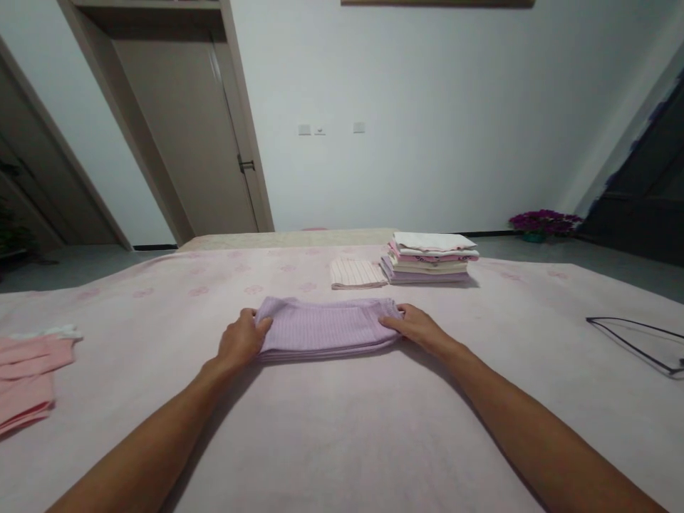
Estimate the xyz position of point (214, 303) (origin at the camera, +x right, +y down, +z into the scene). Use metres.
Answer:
(-0.318, 0.156, 0.544)

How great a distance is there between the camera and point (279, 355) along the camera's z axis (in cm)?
37.4

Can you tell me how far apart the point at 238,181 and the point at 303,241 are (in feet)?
4.763

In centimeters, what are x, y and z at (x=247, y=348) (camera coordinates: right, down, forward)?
(-14.7, 18.8, 34.2)

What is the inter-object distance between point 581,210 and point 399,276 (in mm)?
2703

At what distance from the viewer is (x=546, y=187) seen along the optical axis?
6.605 ft

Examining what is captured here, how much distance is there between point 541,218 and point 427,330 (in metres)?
2.602

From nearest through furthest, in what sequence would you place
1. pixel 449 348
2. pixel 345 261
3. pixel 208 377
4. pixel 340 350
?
pixel 208 377
pixel 449 348
pixel 340 350
pixel 345 261

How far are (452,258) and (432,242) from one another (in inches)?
2.82

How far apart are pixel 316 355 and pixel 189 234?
2294 mm

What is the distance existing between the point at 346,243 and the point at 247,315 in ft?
1.933

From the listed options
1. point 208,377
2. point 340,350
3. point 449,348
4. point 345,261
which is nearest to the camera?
point 208,377

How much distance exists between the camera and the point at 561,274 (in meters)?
0.689

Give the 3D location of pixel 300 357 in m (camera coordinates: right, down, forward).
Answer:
(-0.071, 0.226, 0.378)

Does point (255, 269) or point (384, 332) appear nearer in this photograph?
point (384, 332)

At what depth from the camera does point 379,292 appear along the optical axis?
58.8cm

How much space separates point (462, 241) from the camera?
1.976ft

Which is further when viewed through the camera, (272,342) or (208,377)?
(272,342)

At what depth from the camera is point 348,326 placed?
42.8cm

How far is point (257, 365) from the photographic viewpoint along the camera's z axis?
0.362 metres

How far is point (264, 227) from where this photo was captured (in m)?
2.139

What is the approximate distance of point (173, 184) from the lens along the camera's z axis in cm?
189.6
